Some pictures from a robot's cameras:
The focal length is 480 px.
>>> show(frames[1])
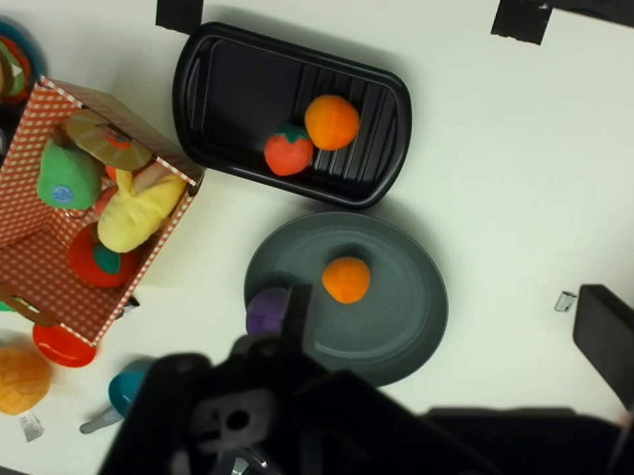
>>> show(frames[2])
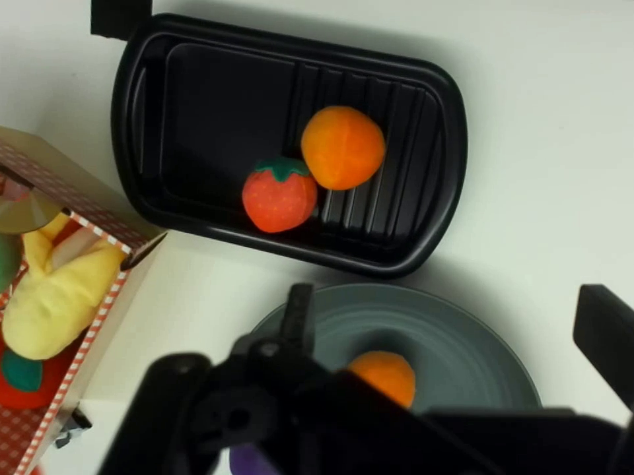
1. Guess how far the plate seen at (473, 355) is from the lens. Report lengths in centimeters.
Looks like 36.1 centimetres.
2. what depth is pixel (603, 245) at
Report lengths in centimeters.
Depth: 33.1 centimetres.
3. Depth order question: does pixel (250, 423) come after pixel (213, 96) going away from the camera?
No.
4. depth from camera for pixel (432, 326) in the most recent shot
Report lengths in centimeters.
It's roughly 36.4 centimetres from the lens.
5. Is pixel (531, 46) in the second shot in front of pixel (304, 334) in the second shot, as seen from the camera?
No.
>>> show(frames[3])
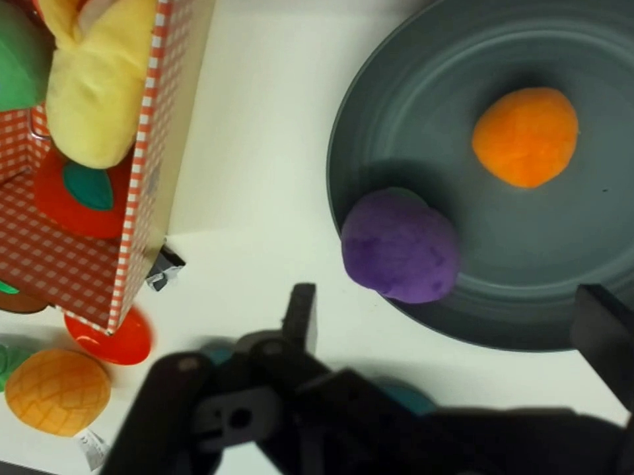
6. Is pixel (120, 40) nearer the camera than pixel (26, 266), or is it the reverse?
Pixel (120, 40) is in front.
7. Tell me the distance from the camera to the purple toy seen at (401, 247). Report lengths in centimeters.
Roughly 29.3 centimetres from the viewpoint.
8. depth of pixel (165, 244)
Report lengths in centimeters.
The camera is 44.4 centimetres from pixel (165, 244).
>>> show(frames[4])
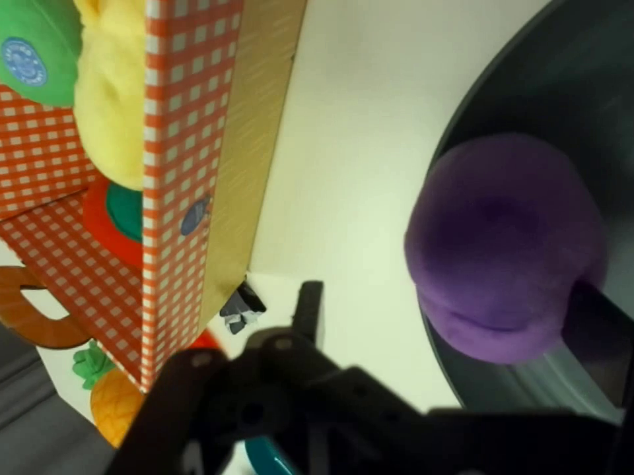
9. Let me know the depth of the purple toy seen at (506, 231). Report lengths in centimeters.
Close to 14.3 centimetres.
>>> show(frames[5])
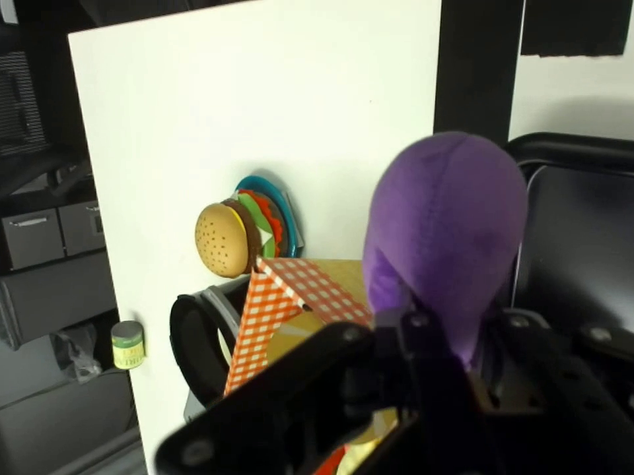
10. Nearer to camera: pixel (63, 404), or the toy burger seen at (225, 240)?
That would be the toy burger seen at (225, 240).
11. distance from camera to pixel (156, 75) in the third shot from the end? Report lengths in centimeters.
Depth: 24.6 centimetres.
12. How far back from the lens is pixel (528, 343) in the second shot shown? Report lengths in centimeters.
36.5 centimetres or so.
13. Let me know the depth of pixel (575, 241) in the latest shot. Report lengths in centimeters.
Around 24.8 centimetres.
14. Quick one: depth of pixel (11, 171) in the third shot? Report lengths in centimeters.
It's roughly 42.7 centimetres from the lens.
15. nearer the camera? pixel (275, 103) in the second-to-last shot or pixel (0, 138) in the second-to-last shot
Pixel (275, 103) in the second-to-last shot is closer.
